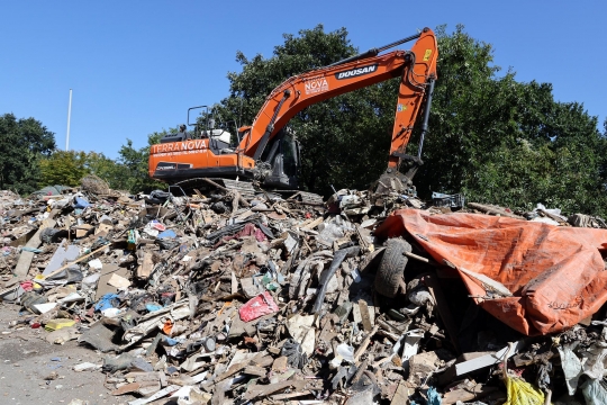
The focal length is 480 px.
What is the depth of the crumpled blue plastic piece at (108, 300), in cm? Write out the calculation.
Opposite edges: (94, 307), (119, 299)
Physical size ≈ 40.2 cm
Size in the image = sqrt((119 - 94)^2 + (307 - 299)^2) = 26 px
Distance = focal length * physical size / size in the image = 480 * 40.2 / 26 = 742.2 cm
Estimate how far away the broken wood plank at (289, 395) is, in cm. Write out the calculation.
Opposite edges: (272, 398), (312, 393)
Physical size ≈ 37.6 cm
Size in the image = sqrt((312 - 272)^2 + (398 - 393)^2) = 40 px
Distance = focal length * physical size / size in the image = 480 * 37.6 / 40 = 451.2 cm
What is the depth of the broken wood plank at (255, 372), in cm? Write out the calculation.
Opposite edges: (244, 369), (266, 372)
Physical size ≈ 23.4 cm
Size in the image = sqrt((266 - 244)^2 + (372 - 369)^2) = 22 px
Distance = focal length * physical size / size in the image = 480 * 23.4 / 22 = 510.5 cm
